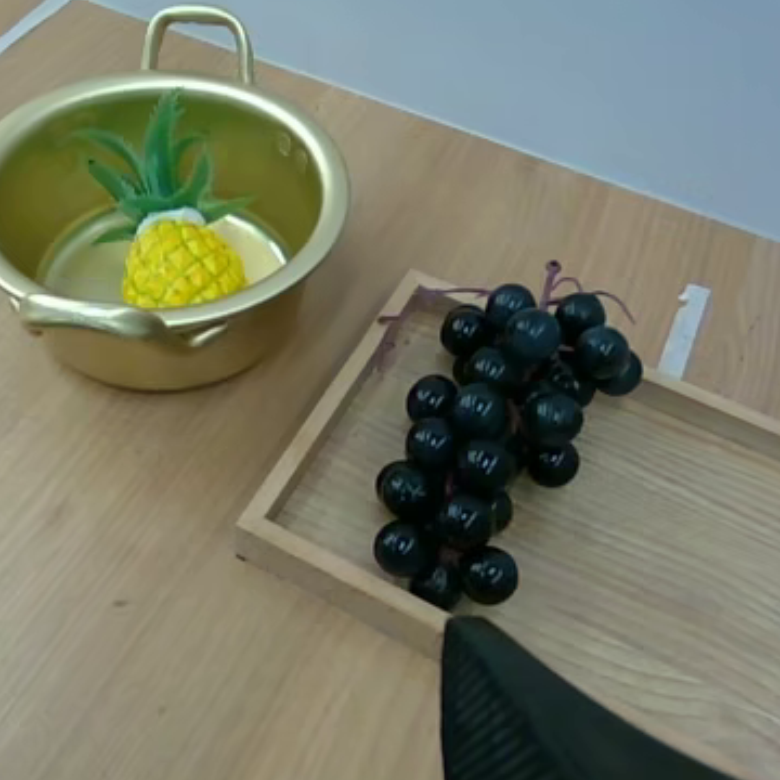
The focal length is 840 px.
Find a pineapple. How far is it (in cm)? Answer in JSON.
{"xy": [178, 265], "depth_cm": 35.3}
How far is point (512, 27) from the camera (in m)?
0.45
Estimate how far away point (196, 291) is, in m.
0.35
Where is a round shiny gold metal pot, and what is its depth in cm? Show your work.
Pixel: (24, 187)
Endpoints: (66, 89), (270, 350)
Span in the image = √((270 − 66)² + (350 − 89)²) = 331 px
Real span ≈ 15.7 cm
Distance from the camera = focal length × real span / span in the image = 840 × 15.7 / 331 = 39.8 cm
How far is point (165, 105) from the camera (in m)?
0.40
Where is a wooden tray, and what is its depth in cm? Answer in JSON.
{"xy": [765, 594], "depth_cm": 32.8}
